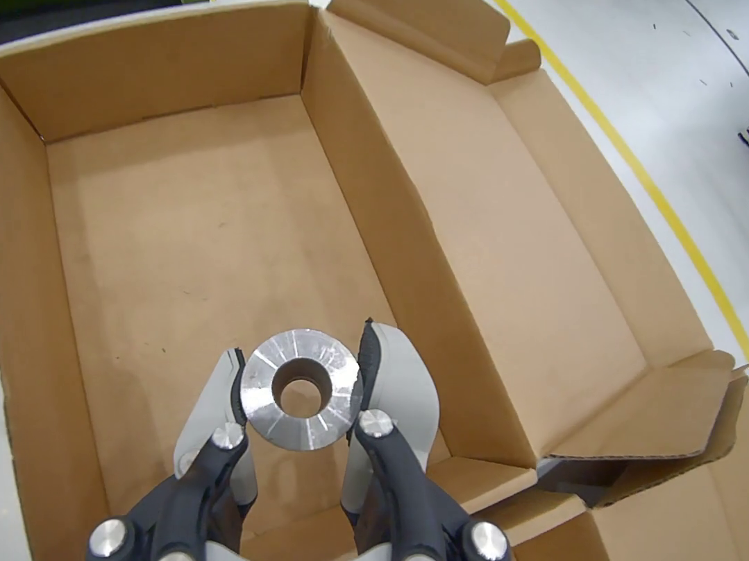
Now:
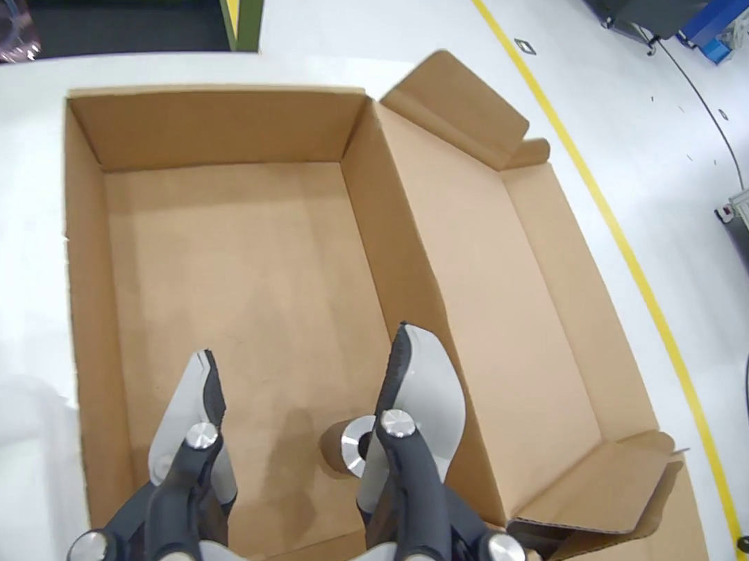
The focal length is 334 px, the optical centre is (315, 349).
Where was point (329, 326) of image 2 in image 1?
[305, 271]
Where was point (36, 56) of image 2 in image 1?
hidden
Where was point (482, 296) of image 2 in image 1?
[476, 205]
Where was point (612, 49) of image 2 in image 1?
out of view
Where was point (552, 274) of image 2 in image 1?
[564, 188]
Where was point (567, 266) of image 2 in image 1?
[580, 177]
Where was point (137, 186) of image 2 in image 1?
[81, 152]
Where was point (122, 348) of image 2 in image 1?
[76, 321]
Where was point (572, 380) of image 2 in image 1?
[603, 303]
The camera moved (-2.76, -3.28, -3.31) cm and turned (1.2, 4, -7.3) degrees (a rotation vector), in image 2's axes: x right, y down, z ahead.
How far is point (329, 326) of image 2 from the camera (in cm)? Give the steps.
Match in image 1: (305, 271)
Lens distortion: small
Corrected for the turn = (305, 271) rotated by (-1.2, -4, 7.3) degrees = (291, 276)
Shift in y = 276 − 326 = -50 px
Pixels from centre = 276 − 349 = -73 px
Depth = (focal length × move down − pixels from centre × move ahead) / shift = (334 × (-3.28) − (-73) × (-3.31)) / (-50) = (-1095.52 − 241.63) / (-50) = -1337.15 / (-50) = 26.7 cm
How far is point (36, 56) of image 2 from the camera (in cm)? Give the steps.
Match in image 1: hidden, so can't triangulate
Estimated depth ≈ 47.9 cm
